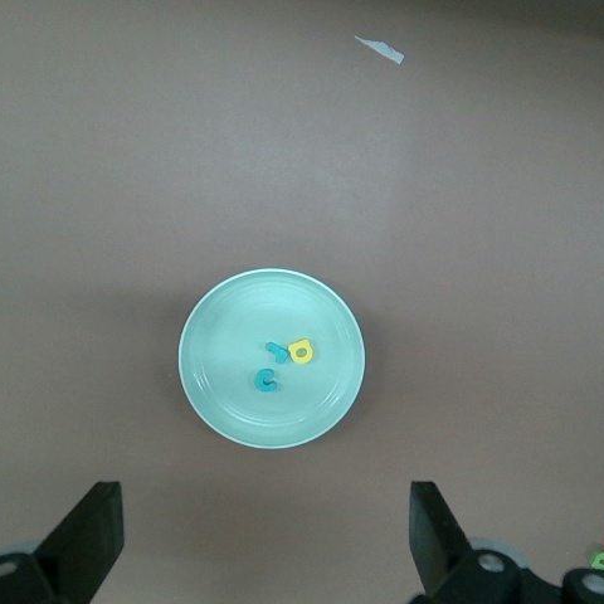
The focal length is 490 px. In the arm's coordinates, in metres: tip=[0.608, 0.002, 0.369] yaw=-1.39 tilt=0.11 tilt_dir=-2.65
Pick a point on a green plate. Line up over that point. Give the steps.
Green plate: at (262, 307)
Spot straight below the gripper: (277, 301)
Gap right in the picture ≈ -0.016 m
Gap up in the picture ≈ -0.006 m
Picture right, in the arm's axes = (cos(yaw), sin(yaw)) = (cos(-1.39), sin(-1.39)) = (0.180, -0.984)
Picture up, in the arm's axes = (-sin(yaw), cos(yaw)) = (0.984, 0.180)
Move = gap right × picture right + gap up × picture up = -0.016 × (0.180, -0.984) + (-0.006) × (0.984, 0.180) = (-0.009, 0.015) m
Target = tip + move = (0.608, 0.002) + (-0.009, 0.015) = (0.599, 0.017) m
Distance to move = √((-0.009)² + 0.015²) = 0.017 m
Lined up already (within 0.02 m)? 0.017 < 0.02, so yes
